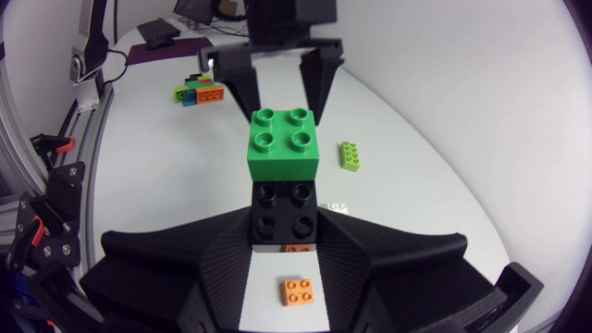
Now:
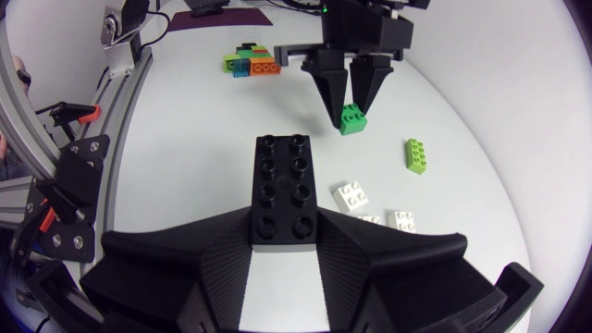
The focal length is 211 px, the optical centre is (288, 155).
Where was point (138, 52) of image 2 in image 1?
[101, 88]
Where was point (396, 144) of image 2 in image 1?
[329, 149]
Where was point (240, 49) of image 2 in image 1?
[188, 80]
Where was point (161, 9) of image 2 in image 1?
[118, 44]
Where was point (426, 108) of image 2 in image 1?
[364, 113]
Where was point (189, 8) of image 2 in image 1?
[144, 41]
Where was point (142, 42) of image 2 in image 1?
[105, 78]
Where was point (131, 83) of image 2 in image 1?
[98, 116]
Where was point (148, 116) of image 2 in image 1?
[114, 145]
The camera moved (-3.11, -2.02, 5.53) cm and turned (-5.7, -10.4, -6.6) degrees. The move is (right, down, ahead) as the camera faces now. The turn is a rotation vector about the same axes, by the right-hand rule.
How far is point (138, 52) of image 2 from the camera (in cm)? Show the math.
In image 1: (101, 88)
Lens distortion: too large to triangulate
Depth by eye ≈ 29.8 cm
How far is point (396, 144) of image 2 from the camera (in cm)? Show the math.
In image 1: (329, 149)
Lens distortion: too large to triangulate
Depth by eye ≈ 34.8 cm
